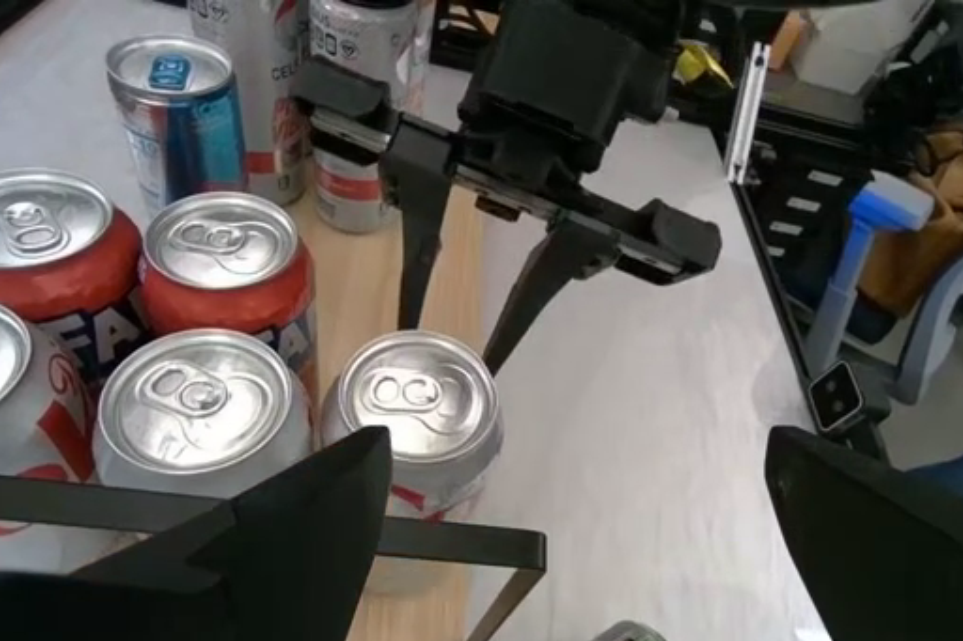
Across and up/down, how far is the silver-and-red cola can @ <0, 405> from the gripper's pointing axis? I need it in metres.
0.161 m to the left and 0.021 m down
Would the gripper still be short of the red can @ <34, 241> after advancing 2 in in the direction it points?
yes
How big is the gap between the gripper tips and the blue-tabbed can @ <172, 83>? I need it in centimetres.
roughly 26.3 cm
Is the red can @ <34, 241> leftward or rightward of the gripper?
left
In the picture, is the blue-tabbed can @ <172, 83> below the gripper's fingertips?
no
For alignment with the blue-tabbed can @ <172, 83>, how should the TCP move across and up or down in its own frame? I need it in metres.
0.164 m to the left and 0.073 m up
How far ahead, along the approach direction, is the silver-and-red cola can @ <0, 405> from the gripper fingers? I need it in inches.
roughly 2.4 in
